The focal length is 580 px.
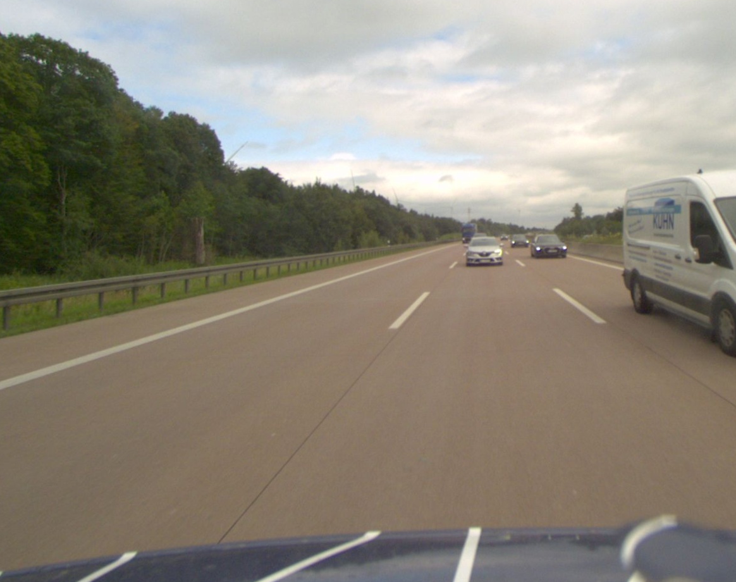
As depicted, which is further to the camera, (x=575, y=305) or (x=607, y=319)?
(x=575, y=305)

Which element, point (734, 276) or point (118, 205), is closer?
point (734, 276)

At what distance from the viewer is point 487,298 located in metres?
14.4

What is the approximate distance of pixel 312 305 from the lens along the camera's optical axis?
49.1 ft

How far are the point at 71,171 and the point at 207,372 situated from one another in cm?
7049

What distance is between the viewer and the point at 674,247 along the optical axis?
9682 millimetres

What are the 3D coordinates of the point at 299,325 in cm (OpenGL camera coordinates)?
(-116, -63, -1171)

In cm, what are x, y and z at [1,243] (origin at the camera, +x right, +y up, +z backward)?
(-3571, 516, -6636)

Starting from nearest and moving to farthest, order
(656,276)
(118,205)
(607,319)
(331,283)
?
(656,276)
(607,319)
(331,283)
(118,205)

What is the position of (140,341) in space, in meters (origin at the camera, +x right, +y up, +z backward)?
(-3.68, -0.80, -10.88)

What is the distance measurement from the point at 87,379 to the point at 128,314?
7210 millimetres

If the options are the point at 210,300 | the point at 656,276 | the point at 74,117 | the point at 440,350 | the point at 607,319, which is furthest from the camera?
the point at 74,117

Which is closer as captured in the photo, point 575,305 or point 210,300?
point 575,305

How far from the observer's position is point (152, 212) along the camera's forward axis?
80671 mm

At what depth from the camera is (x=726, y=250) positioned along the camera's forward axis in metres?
9.19

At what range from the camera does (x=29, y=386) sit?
803 cm

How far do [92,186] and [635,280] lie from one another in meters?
71.0

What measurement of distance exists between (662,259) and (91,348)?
31.8 feet

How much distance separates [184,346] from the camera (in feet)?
33.4

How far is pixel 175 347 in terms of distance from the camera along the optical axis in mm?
10197

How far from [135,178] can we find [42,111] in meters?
12.5

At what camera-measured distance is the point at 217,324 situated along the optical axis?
12459mm

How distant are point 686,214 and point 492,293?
20.6ft
